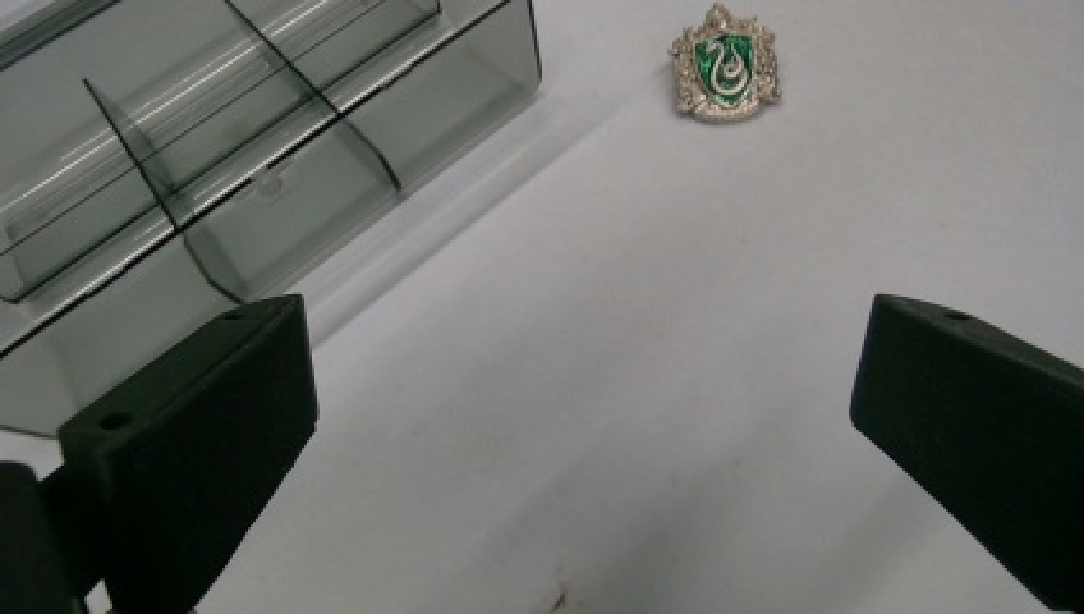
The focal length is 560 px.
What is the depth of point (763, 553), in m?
0.13
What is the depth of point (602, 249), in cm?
16.7
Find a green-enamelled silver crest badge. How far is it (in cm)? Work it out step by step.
Position in the image: (724, 55)
Endpoints: (675, 68), (777, 56)
Size in the image = sqrt((777 - 675)**2 + (68 - 56)**2) = 103 px
Actual size ~ 3.3 cm
Distance = focal length * actual size / size in the image = 560 * 3.3 / 103 = 17.9 cm
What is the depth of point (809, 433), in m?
0.14
